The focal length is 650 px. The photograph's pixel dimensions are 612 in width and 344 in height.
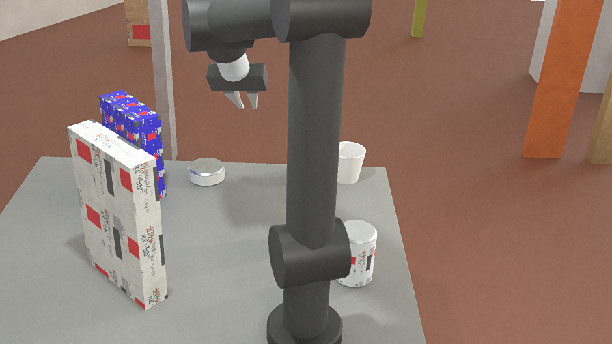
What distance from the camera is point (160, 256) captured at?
1121 millimetres

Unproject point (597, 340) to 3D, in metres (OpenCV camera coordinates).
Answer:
(0.945, 0.546, 2.100)

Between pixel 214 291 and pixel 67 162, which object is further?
pixel 67 162

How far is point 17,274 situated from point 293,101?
0.691 metres

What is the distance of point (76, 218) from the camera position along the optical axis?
1381 millimetres

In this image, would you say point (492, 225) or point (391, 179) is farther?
point (391, 179)

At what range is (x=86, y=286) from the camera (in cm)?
119.5

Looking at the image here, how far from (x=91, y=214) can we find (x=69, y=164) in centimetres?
45.9

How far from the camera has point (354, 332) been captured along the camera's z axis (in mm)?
1120

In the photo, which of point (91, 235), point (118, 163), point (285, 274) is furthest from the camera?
point (91, 235)

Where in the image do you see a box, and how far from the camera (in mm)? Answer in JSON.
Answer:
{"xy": [120, 211], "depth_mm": 1076}

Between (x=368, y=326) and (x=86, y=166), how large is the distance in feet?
1.843

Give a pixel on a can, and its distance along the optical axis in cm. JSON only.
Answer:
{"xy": [360, 252], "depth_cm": 117.7}

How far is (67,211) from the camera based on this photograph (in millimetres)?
1402

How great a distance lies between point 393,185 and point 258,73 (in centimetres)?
177.4

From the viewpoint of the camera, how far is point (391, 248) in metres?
1.336

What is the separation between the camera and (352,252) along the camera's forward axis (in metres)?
1.178

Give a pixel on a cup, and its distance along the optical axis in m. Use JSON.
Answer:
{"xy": [350, 164], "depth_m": 1.509}

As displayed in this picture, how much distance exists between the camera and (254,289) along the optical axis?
47.55 inches

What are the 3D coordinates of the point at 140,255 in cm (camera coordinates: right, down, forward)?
(-27.8, 14.0, 108.5)
